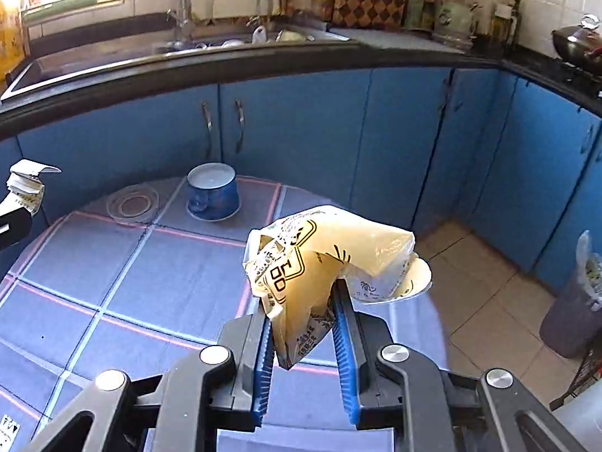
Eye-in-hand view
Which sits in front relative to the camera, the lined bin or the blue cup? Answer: the blue cup
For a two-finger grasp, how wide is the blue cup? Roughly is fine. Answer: 73 millimetres
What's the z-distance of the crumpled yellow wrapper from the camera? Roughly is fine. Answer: 105 millimetres
